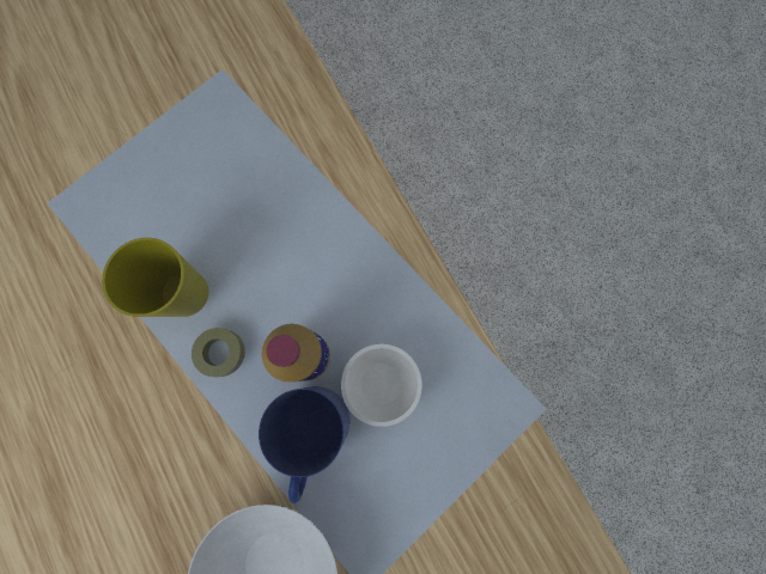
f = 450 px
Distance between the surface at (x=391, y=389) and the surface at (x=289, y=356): 6.5 inches
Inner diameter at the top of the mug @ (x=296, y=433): 3.3 inches
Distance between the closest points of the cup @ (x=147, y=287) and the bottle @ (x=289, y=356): 4.0 inches
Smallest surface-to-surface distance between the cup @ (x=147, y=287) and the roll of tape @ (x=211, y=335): 1.1 inches
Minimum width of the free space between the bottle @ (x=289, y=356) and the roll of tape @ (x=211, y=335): 1.8 inches
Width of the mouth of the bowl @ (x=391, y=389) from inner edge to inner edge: 3.2 inches
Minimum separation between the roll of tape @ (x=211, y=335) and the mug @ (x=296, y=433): 2.8 inches
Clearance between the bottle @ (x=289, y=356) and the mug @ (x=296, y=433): 0.3 inches
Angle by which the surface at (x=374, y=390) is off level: 0 degrees
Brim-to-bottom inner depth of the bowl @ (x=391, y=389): 1.5 inches
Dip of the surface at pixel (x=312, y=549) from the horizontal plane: 44 degrees
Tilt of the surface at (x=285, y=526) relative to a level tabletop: 41 degrees
